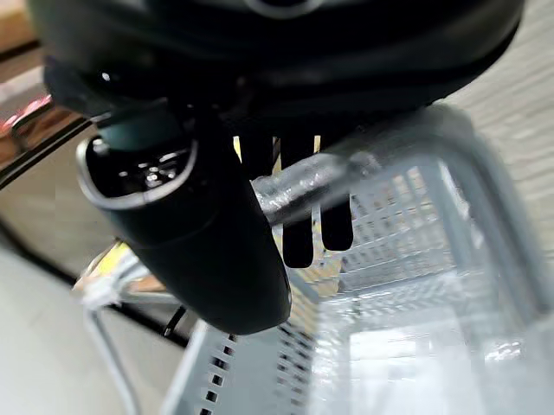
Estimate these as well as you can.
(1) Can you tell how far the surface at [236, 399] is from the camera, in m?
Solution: 0.276 metres
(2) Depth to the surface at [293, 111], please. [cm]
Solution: 6.2 centimetres
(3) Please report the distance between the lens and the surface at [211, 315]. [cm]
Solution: 7.8 centimetres
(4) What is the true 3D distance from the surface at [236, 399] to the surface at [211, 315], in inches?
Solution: 10.2 inches
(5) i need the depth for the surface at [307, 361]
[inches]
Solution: 14.2 inches
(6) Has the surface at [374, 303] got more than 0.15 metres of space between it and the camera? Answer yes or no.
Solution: yes
